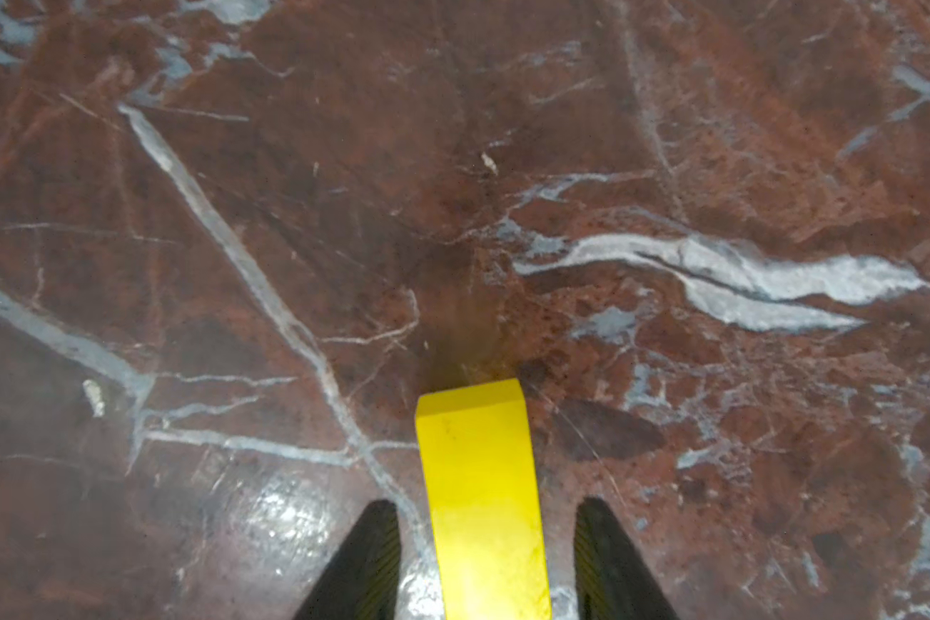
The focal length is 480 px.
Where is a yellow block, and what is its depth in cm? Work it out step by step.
Position in the image: (469, 422)
Endpoints: (431, 516), (538, 500)
Size in pixels = sqrt((538 - 431)^2 + (516 - 500)^2) = 108 px
Actual size ≈ 2.4 cm
Depth = focal length * actual size / size in pixels = 480 * 2.4 / 108 = 10.7 cm
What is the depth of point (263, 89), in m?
0.108
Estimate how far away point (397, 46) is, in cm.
10.8
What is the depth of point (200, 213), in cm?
11.0
